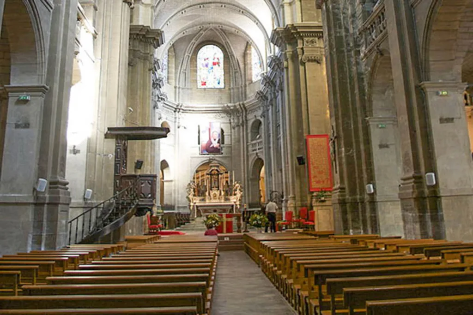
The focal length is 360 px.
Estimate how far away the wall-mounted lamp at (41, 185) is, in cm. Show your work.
Edges: (43, 178), (39, 192)
True size ≈ 27.3 cm
Size in pixels = √((43 − 39)² + (192 − 178)²) = 15 px
Distance from the camera = focal length × true size ÷ size in pixels = 360 × 27.3 ÷ 15 = 655.2 cm
